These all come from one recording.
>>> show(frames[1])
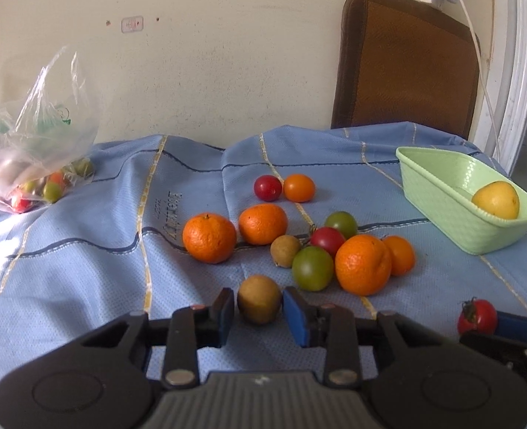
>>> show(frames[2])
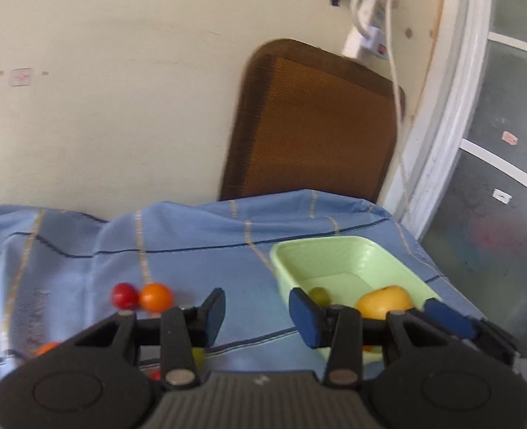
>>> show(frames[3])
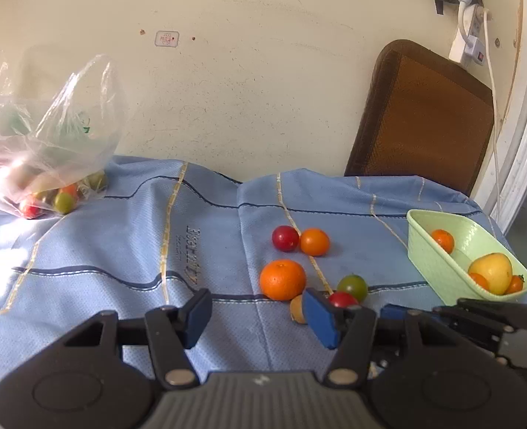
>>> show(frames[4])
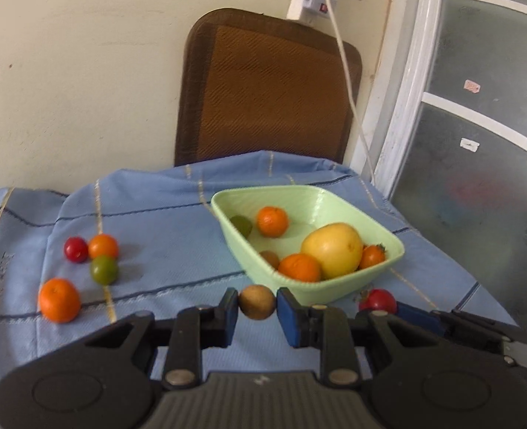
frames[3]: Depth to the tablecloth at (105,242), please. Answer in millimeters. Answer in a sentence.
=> Looking through the camera, the tablecloth at (105,242) is about 238 millimetres away.
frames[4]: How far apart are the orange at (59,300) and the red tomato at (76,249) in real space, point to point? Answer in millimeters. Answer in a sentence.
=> From the orange at (59,300) to the red tomato at (76,249) it is 76 millimetres.
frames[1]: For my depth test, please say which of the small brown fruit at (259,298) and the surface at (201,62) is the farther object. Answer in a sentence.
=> Depth comparison of the small brown fruit at (259,298) and the surface at (201,62): the farther is the surface at (201,62).
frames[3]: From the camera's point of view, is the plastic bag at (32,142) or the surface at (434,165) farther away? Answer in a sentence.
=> Comparing how far the surface at (434,165) and the plastic bag at (32,142) are from the camera, the farther is the surface at (434,165).
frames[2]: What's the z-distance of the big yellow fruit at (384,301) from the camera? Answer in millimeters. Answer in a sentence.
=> The z-distance from the camera to the big yellow fruit at (384,301) is 238 millimetres.
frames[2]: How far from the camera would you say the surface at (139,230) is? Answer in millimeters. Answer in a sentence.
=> The surface at (139,230) sits 337 millimetres from the camera.
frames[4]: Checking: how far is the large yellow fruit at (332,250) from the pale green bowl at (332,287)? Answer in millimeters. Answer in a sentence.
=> The pale green bowl at (332,287) lies at a distance from the large yellow fruit at (332,250) of about 44 millimetres.
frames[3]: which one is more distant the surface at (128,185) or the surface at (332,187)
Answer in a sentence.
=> Depth comparison of the surface at (128,185) and the surface at (332,187): the farther is the surface at (332,187).
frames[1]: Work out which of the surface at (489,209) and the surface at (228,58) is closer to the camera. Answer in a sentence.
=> Between the surface at (489,209) and the surface at (228,58), the lens is nearest to the surface at (489,209).
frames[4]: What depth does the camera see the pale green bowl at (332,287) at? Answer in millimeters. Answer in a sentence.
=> Relative to the camera, the pale green bowl at (332,287) sits at a depth of 206 millimetres.
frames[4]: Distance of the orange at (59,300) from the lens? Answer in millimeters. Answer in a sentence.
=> The camera sees the orange at (59,300) at a depth of 159 millimetres.
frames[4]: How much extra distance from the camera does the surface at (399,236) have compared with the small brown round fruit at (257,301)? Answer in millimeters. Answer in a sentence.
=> Seen from the camera, the surface at (399,236) lies further off than the small brown round fruit at (257,301) by about 270 millimetres.
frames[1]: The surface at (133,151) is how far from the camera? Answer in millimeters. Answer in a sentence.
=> The depth at the surface at (133,151) is 340 millimetres.
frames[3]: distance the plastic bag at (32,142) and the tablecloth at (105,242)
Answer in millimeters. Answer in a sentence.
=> The distance from the plastic bag at (32,142) to the tablecloth at (105,242) is 131 millimetres.
